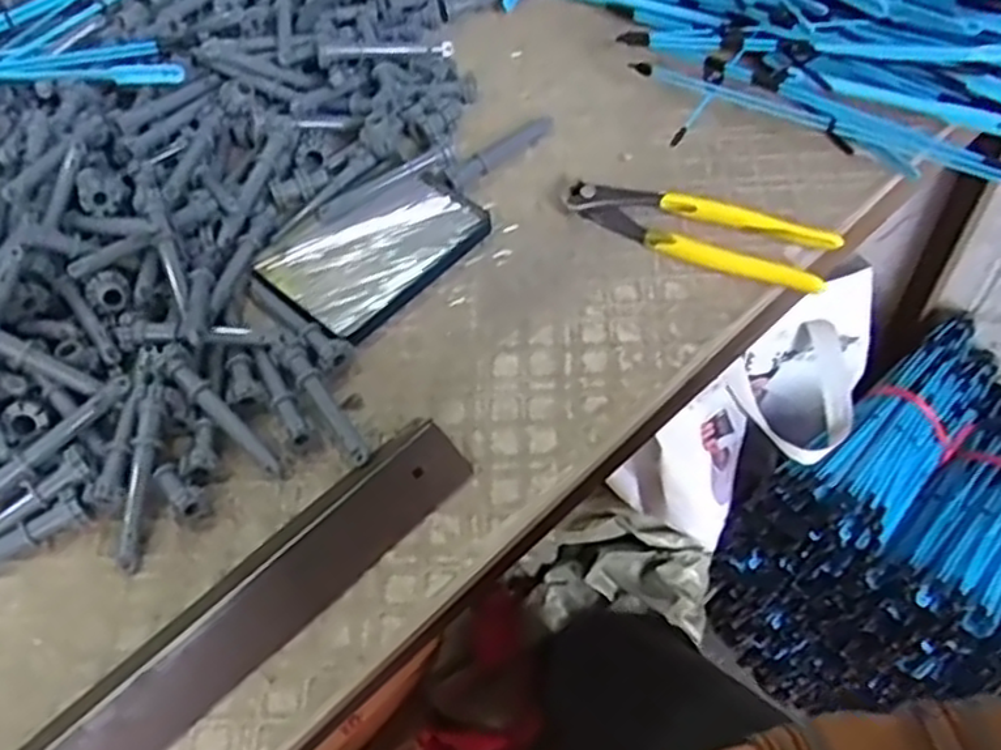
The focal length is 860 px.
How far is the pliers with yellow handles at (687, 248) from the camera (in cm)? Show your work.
Edges: (569, 209), (822, 280)
Real span ≈ 16.2 cm
Span in pixels = √((822 − 569)² + (280 − 209)²) = 263 px
Distance from the camera = focal length × real span ÷ span in pixels = 860 × 16.2 ÷ 263 = 53.0 cm
